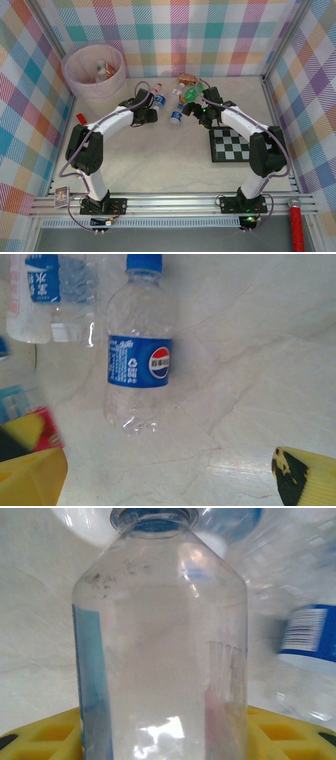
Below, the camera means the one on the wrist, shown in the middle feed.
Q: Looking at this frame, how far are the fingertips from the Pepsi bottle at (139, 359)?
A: 9.1 cm.
